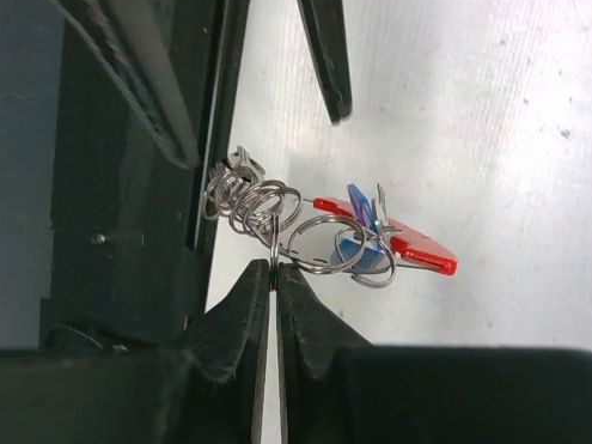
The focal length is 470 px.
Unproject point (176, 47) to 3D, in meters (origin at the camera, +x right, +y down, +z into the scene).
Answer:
(-0.091, -0.133, 0.353)

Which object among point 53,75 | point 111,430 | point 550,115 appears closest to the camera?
point 111,430

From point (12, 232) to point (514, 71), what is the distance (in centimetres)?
42.9

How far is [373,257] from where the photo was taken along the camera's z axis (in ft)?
0.564

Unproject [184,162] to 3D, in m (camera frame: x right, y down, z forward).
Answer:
(-0.030, -0.016, 0.125)

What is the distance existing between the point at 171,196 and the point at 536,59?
0.273 meters

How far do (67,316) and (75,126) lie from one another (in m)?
0.169

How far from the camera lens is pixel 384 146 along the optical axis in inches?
12.71

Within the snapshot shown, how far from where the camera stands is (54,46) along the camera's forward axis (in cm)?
38.0

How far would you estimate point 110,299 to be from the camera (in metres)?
0.400

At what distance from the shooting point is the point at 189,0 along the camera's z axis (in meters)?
0.344

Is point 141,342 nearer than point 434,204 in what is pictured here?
No

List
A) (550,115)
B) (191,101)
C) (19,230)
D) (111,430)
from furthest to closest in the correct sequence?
1. (19,230)
2. (191,101)
3. (550,115)
4. (111,430)

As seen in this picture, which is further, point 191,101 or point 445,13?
point 191,101

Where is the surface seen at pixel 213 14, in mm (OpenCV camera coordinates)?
(-61, -153, 342)

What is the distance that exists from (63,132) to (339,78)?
0.347m

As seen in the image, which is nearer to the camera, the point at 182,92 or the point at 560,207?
the point at 560,207

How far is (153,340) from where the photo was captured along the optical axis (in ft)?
1.299

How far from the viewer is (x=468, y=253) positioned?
318mm

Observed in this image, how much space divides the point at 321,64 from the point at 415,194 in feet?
0.734

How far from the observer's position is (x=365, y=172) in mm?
328

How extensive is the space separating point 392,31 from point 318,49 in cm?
22.6

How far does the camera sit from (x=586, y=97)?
0.941 ft
